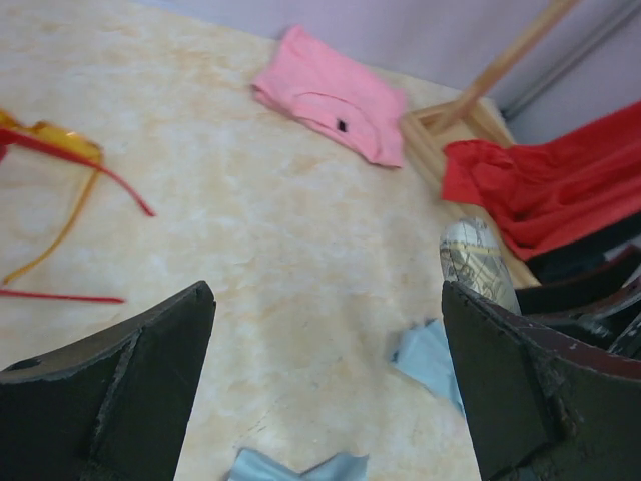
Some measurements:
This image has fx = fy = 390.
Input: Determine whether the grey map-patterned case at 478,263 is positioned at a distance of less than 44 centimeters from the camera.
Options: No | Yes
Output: Yes
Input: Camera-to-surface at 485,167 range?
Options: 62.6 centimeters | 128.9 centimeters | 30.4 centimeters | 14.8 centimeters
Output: 62.6 centimeters
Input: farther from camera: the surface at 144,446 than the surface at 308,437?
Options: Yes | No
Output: No
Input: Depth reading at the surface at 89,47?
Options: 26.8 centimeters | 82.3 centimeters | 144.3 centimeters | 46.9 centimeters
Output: 46.9 centimeters
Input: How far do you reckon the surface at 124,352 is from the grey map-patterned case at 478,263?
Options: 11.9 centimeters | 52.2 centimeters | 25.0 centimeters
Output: 25.0 centimeters
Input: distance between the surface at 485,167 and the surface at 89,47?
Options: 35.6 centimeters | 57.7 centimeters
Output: 57.7 centimeters
